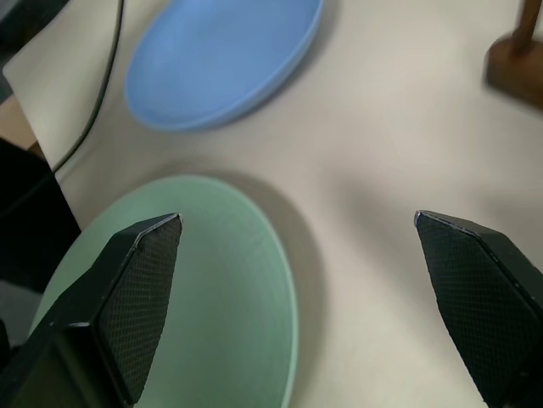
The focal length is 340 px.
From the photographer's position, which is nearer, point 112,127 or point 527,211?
point 527,211

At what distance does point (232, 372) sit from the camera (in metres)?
0.18

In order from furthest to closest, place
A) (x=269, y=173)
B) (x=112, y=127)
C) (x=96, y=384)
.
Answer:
1. (x=112, y=127)
2. (x=269, y=173)
3. (x=96, y=384)

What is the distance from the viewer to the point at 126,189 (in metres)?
0.28

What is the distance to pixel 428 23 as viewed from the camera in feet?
0.69

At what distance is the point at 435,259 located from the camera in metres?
0.09

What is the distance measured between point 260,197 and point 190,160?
0.07 m

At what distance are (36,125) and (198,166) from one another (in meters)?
0.29

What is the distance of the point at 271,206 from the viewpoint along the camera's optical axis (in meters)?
0.21

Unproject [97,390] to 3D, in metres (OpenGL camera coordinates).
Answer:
(-0.031, -0.034, -0.060)

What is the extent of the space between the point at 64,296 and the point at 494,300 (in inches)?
3.29

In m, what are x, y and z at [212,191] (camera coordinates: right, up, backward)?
(-0.037, 0.009, -0.224)

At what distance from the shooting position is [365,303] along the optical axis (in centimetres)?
16.6

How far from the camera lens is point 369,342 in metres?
0.16

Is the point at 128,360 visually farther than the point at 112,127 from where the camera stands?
No

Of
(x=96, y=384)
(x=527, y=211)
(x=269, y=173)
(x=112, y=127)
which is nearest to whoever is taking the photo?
(x=96, y=384)

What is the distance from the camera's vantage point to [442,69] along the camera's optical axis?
19.6cm

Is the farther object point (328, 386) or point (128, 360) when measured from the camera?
point (328, 386)

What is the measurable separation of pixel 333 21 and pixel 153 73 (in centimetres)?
17.4

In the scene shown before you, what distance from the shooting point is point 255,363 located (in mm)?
175

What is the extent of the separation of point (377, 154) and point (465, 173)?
0.152ft

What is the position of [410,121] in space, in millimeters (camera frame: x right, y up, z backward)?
(82, 48, -193)

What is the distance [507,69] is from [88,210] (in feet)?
1.03
